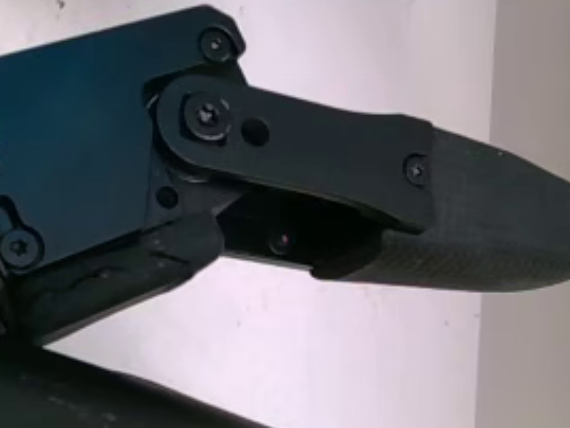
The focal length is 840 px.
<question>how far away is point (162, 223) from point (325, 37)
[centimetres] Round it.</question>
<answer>37 centimetres</answer>
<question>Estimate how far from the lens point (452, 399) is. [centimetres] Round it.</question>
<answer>58 centimetres</answer>
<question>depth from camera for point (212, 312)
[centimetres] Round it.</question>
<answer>33 centimetres</answer>
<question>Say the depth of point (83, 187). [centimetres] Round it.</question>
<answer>8 centimetres</answer>
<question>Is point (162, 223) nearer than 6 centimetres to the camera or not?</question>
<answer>No</answer>
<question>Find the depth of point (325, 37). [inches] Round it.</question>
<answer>18 inches</answer>
